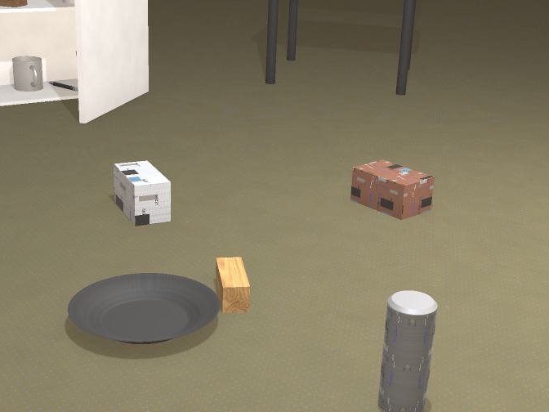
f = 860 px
Relative to the camera, is the spot at pixel column 292, row 38 nearer than the spot at pixel column 374, row 170? (Y/N) N.
Please report the distance between the lens and the box at column 392, row 189. In metres, please. Tell me briefly. Depth: 1.50 m.
Answer this for the image: the spot at pixel column 352, row 141 closer to the camera than the spot at pixel column 148, row 289? (Y/N) N.
how far the plate at column 144, row 307 from the block at column 232, row 284
In metres, please. Tell me briefly. ~0.12 m
